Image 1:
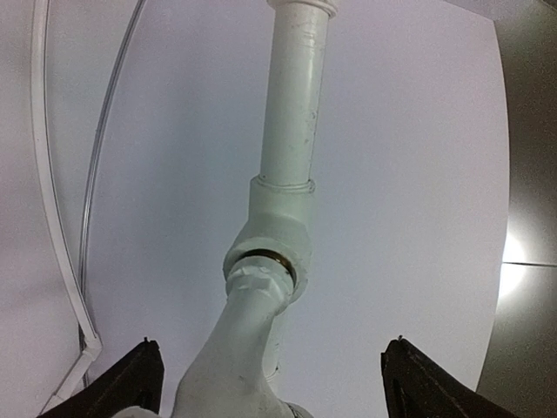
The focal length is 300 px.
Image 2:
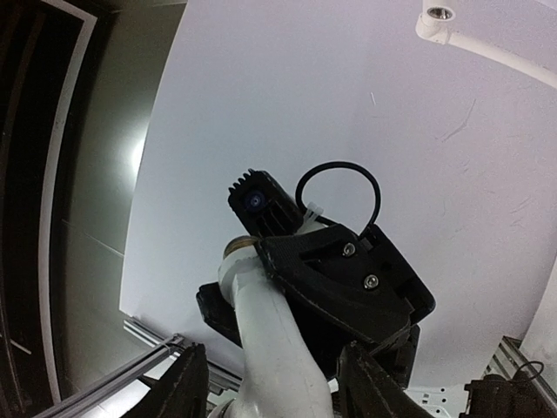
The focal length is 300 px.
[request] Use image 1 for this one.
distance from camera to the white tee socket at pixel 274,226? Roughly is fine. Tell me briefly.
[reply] Estimated at 135 mm.
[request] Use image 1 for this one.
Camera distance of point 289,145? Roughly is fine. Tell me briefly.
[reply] 135 mm, roughly.
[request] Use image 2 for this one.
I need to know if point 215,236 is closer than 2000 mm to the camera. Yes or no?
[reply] yes
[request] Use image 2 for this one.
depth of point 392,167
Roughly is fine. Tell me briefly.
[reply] Approximately 548 mm.
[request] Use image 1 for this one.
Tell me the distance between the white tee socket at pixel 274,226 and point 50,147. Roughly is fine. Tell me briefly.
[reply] They're about 443 mm apart.
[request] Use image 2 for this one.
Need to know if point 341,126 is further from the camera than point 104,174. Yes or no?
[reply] no
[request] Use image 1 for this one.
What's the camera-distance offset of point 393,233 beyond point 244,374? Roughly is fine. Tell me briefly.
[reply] Roughly 486 mm.
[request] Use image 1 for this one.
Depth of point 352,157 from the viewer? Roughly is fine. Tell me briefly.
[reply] Somewhere near 572 mm.
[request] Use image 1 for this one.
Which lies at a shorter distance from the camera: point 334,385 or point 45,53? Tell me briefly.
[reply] That would be point 45,53.
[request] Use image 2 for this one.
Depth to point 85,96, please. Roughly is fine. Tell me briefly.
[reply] Point 85,96 sits about 1270 mm away.
